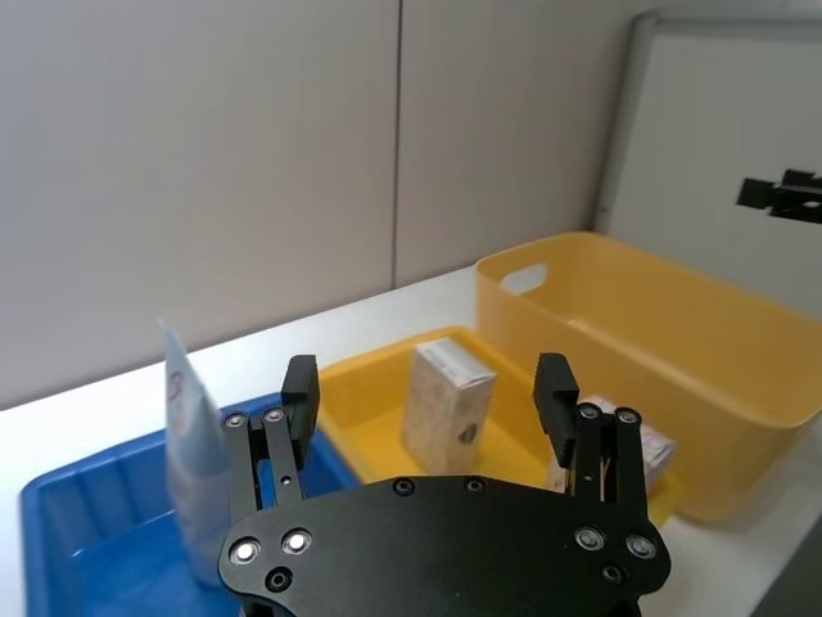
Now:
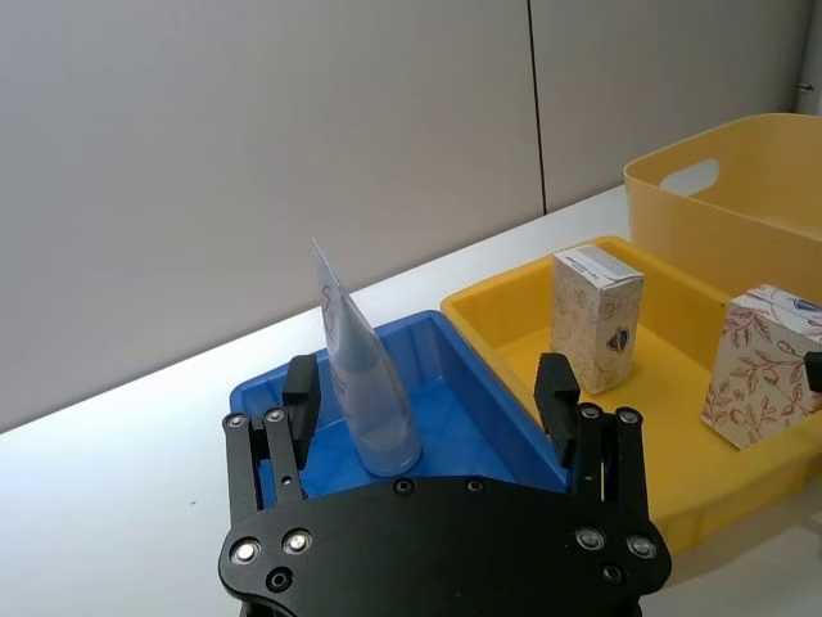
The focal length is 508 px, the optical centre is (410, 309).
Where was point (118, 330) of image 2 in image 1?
out of view
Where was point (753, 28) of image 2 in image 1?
[569, 157]
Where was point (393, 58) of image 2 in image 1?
[266, 121]
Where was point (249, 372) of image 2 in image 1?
[43, 448]
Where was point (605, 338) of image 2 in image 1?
[457, 432]
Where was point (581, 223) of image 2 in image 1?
[426, 302]
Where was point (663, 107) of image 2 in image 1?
[500, 207]
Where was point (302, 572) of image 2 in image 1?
on the gripper
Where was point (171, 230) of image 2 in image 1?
out of view
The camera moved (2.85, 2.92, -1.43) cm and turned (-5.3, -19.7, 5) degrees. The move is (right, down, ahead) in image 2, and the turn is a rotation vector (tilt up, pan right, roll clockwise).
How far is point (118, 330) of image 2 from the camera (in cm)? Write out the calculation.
Match in image 1: out of view, so can't triangulate
Depth by eye: about 49.3 cm
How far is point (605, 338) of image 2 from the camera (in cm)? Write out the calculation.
Match in image 1: (457, 432)
Lens distortion: small
Corrected for the turn = (457, 432) rotated by (5.3, 19.7, -5) degrees = (654, 380)
Disparity in x = 654 - 605 = 49 px
Pixels from centre = 654 - 410 = 244 px
Depth = (focal length * move right - pixels from centre * move ahead) / disparity = (508 * 2.85 - 244 * (-1.43)) / 49 = (1447.8 - (-348.92)) / 49 = 1796.72 / 49 = 36.7 cm
